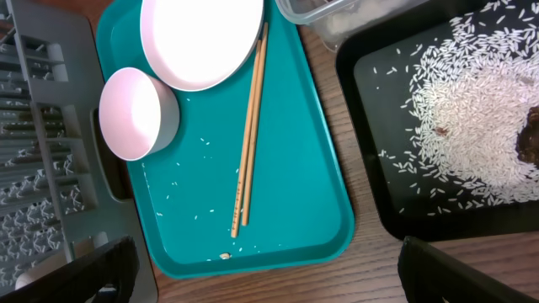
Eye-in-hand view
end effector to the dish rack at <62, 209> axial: 211 mm
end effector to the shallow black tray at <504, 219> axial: 111 mm
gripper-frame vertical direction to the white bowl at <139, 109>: down
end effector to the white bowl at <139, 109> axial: 308 mm
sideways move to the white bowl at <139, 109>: 187 mm left
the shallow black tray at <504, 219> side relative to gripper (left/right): right
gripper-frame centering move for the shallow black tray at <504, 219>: 196 mm right and 74 mm down
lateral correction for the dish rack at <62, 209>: left
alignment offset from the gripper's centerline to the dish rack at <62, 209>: 264 mm left and 142 mm down
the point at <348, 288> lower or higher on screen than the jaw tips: lower
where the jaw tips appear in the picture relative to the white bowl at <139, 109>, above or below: below
